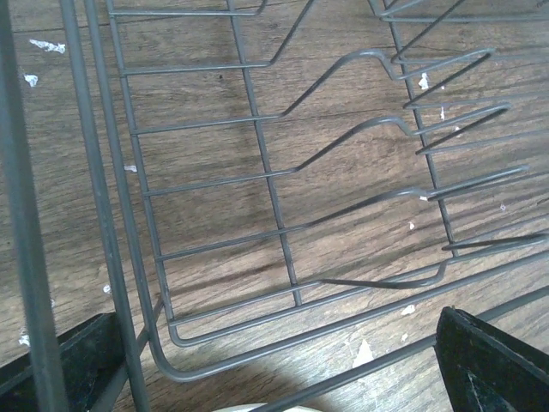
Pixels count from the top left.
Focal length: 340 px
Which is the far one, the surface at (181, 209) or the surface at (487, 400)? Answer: The surface at (181, 209).
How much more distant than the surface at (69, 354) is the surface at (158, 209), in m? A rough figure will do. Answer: 0.10 m.
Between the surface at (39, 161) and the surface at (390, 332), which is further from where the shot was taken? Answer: The surface at (390, 332).
